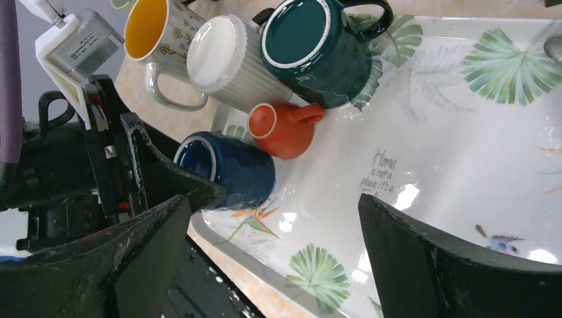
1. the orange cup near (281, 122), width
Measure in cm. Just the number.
7.2
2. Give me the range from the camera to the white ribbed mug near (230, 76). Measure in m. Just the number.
0.275
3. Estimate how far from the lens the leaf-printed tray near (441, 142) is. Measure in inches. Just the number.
10.0
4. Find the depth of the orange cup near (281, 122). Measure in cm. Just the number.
28.8
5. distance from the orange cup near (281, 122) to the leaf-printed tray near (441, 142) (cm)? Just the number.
14.8
